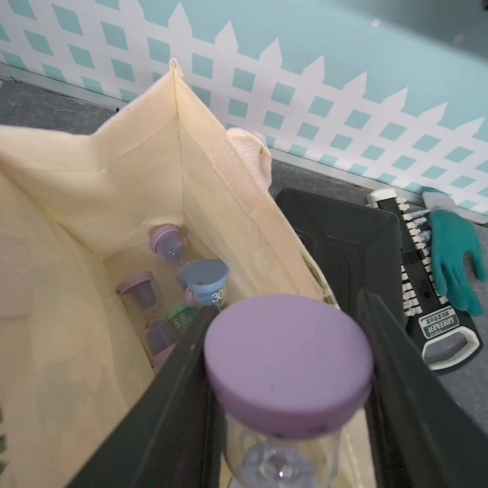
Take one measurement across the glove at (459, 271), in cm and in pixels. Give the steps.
True size ≈ 19.4 cm
Edge pixels: (451, 200), (464, 311)
Apparent size = sqrt((464 - 451)^2 + (311 - 200)^2) = 112 px
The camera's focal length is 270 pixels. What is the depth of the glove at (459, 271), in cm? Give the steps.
Distance from the camera = focal length * true size / apparent size = 270 * 19.4 / 112 = 46.8 cm
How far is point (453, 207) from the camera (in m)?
0.507
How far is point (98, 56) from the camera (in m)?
0.379
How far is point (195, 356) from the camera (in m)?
0.073
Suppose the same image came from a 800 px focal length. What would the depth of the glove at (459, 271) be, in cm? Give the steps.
Distance from the camera = focal length * true size / apparent size = 800 * 19.4 / 112 = 138.6 cm
